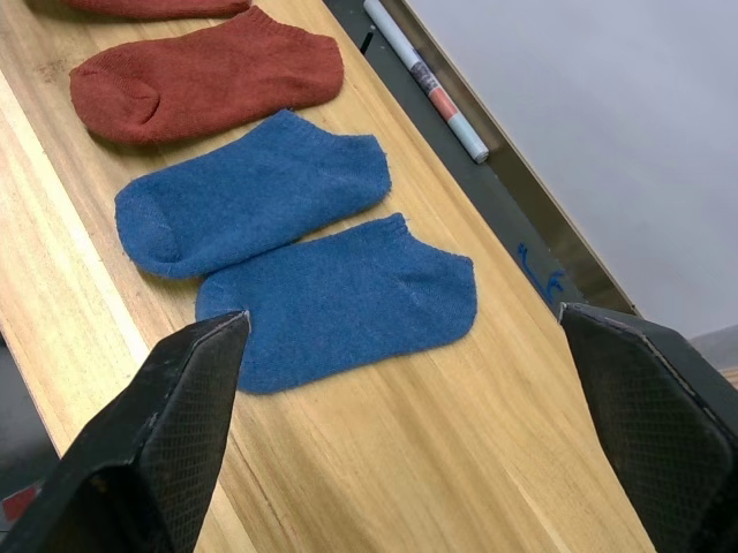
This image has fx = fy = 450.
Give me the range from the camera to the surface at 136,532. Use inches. around 2.4 inches
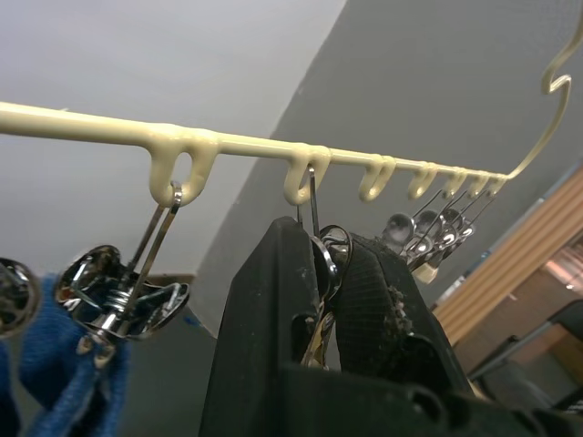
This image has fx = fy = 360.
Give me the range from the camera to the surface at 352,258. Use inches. around 3.5 inches
